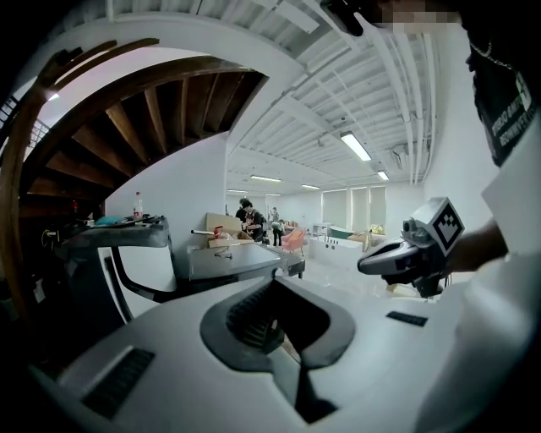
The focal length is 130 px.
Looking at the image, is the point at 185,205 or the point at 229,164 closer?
the point at 185,205

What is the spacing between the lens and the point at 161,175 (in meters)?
1.413

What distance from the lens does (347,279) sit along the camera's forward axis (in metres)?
2.421

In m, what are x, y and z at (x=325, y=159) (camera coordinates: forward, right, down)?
(3.329, 1.538, -1.630)

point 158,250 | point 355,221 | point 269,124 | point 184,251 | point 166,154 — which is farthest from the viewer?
point 355,221

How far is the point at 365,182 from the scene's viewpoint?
493.4cm

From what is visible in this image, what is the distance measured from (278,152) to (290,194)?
3841mm

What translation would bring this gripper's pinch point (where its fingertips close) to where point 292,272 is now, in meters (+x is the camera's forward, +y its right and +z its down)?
(1.276, 0.229, 0.602)

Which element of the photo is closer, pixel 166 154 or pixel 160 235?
pixel 160 235

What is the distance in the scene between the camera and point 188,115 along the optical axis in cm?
107.9

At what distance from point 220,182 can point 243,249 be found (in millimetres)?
1408

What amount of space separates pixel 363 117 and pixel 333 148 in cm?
125.5

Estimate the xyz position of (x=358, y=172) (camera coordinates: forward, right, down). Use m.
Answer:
(3.927, 3.140, -1.582)

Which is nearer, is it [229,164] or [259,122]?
[259,122]

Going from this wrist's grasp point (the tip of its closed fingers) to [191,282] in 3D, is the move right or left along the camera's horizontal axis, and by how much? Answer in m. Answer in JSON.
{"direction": "left", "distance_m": 0.393}

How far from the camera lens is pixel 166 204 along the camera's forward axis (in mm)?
1498

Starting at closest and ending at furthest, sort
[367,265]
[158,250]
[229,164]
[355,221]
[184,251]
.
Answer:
[367,265]
[158,250]
[184,251]
[229,164]
[355,221]

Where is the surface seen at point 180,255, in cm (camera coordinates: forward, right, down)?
(165.1, -138.3, 60.7)

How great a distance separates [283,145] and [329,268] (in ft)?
10.880

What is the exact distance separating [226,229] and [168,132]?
5.114ft

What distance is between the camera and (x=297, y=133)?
220.9 cm

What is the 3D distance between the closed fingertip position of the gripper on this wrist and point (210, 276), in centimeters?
60.9

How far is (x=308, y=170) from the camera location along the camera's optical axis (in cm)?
436.7

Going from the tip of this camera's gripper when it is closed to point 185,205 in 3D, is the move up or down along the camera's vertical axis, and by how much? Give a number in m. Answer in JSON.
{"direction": "up", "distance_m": 0.203}

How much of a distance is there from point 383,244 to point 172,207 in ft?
7.029

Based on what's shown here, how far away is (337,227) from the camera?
19.660 ft

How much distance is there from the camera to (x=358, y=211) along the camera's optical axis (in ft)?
18.002
